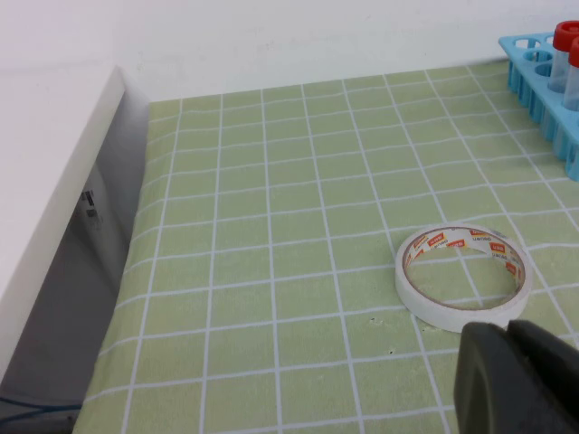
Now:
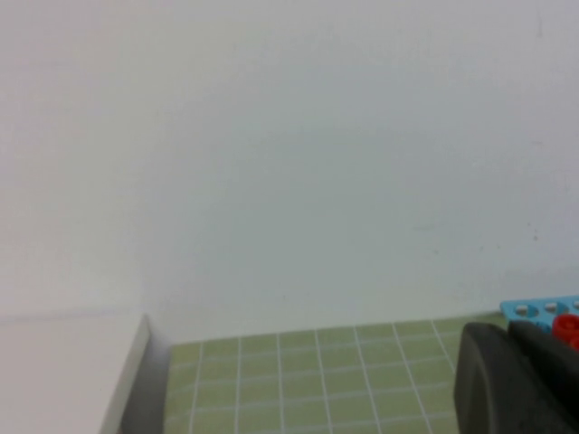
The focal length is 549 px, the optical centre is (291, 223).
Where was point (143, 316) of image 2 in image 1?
[115, 69]
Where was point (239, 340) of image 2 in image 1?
[221, 97]
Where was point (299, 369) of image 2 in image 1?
[284, 117]
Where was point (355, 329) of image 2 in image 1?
[343, 82]
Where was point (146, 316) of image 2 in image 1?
[118, 69]
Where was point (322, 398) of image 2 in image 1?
[308, 138]
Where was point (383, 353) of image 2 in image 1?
[372, 99]
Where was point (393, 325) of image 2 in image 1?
[384, 77]
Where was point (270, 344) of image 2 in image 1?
[253, 99]
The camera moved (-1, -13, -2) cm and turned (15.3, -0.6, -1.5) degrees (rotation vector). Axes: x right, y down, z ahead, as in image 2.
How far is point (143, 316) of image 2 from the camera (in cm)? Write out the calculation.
Same point in image 1: (115, 69)
Lens distortion: small
Corrected for the turn = (115, 69) rotated by (-15.3, 0.6, 1.5) degrees = (130, 215)
Parallax in y = 215 - 316 = -101 px
Pixels from centre = 215 - 223 = -8 px
Depth = (focal length * move down - pixels from centre * move ahead) / parallax = (549 * (-13) - (-8) * (-2)) / (-101) = (-7137 - 16) / (-101) = -7153 / (-101) = 70.8 cm
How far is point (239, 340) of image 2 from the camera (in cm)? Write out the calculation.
Same point in image 1: (221, 97)
Lens distortion: small
Corrected for the turn = (221, 97) rotated by (-15.3, 0.6, 1.5) degrees = (230, 244)
Parallax in y = 244 - 340 = -96 px
Pixels from centre = 244 - 223 = 21 px
Depth = (focal length * move down - pixels from centre * move ahead) / parallax = (549 * (-13) - 21 * (-2)) / (-96) = (-7137 - (-42)) / (-96) = -7095 / (-96) = 73.9 cm
